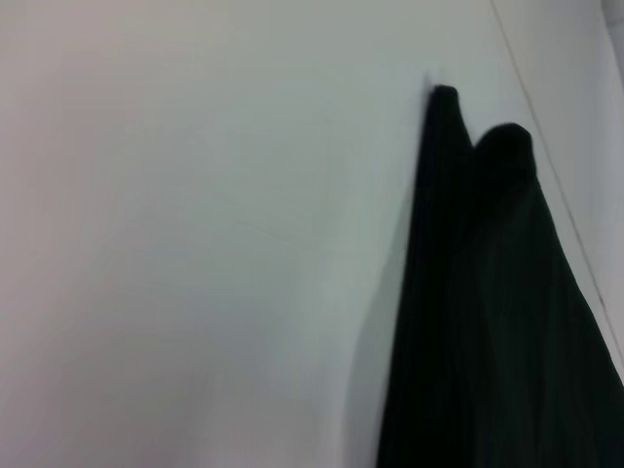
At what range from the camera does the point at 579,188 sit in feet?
2.033

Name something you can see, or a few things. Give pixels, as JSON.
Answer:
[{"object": "shirt", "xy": [487, 312]}]

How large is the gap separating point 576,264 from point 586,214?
10.1cm

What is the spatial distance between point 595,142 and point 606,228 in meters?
0.108

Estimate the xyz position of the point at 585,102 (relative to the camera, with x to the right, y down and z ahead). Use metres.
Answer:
(0.336, -0.162, 0.720)

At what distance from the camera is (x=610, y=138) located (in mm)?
857

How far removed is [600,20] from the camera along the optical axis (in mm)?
951

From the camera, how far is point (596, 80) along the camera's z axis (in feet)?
2.677

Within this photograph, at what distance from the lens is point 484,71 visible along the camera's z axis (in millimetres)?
397

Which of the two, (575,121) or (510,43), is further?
(575,121)

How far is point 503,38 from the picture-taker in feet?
1.472

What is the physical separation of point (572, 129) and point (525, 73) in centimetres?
18.0

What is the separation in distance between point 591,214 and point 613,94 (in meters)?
0.407

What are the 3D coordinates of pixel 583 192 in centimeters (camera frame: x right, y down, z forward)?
(29.3, -4.7, 63.2)

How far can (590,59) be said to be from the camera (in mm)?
799

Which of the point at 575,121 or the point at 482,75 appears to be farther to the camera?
the point at 575,121

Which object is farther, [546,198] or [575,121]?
[575,121]

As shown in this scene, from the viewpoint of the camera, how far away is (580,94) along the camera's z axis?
2.302ft
